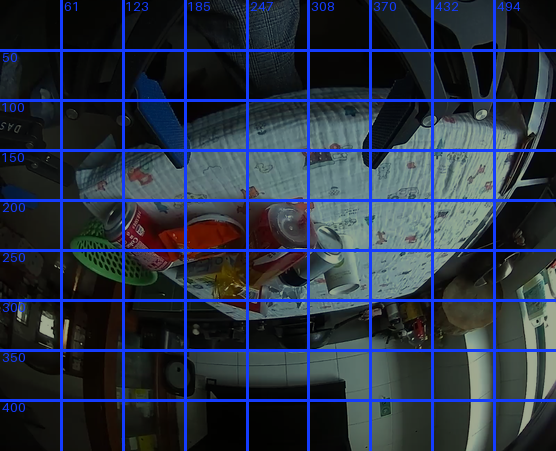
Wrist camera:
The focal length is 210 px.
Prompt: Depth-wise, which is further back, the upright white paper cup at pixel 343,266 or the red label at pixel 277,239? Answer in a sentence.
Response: Between the upright white paper cup at pixel 343,266 and the red label at pixel 277,239, the more distant from the lens is the upright white paper cup.

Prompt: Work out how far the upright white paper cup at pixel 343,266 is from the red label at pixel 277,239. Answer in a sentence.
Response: The actual distance between the upright white paper cup at pixel 343,266 and the red label at pixel 277,239 is close to 13.9 cm.

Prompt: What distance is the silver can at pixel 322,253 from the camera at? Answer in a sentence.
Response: The silver can at pixel 322,253 lies at roughly 27.0 cm from the camera.

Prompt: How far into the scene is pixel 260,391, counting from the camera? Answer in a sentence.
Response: The distance from the camera to pixel 260,391 is 102.4 cm.

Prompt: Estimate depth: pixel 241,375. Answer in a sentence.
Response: From the lens, pixel 241,375 is about 114.8 cm away.

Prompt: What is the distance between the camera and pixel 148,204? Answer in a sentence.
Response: The estimated depth of pixel 148,204 from the camera is 25.4 cm.

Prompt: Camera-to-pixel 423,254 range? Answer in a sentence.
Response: The range from the camera to pixel 423,254 is 44.1 cm.

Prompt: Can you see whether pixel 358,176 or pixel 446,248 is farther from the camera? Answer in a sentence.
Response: Between pixel 358,176 and pixel 446,248, the one lying at greater depth is pixel 446,248.

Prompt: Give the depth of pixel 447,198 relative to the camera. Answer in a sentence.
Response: The range from the camera to pixel 447,198 is 27.4 cm.

